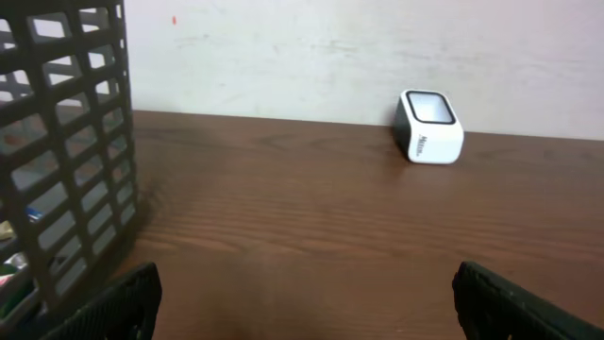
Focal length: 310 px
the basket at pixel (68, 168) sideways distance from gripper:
left 5.8 inches
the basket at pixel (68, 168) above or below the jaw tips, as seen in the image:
above
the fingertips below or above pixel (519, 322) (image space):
above
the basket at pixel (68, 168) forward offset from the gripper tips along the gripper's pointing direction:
4.0 inches
